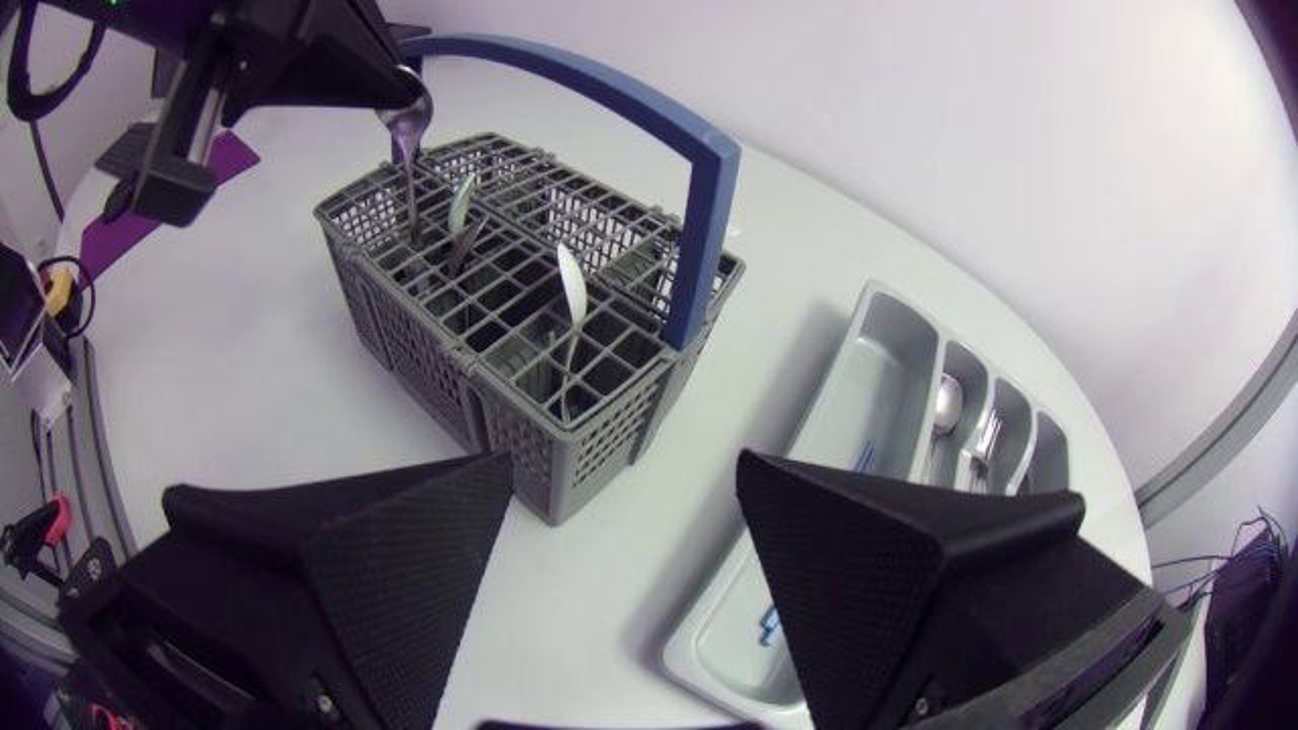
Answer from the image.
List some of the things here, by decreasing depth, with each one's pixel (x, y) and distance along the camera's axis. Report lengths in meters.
1. gray cutlery tray: [879, 388], 0.368 m
2. metal fork: [982, 451], 0.325 m
3. gray cutlery basket: [489, 349], 0.179 m

